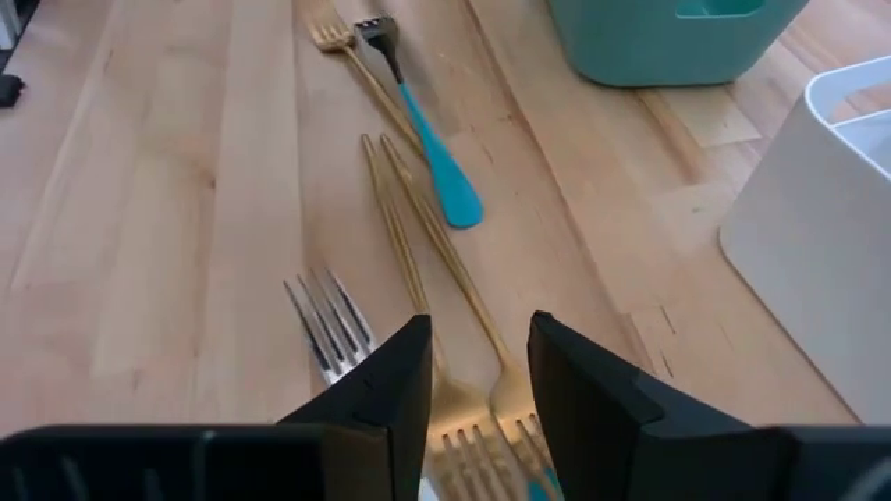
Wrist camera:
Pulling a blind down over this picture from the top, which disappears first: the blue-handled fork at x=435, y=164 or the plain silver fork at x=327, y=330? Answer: the blue-handled fork
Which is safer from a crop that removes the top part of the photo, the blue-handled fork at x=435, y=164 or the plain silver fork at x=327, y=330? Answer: the plain silver fork
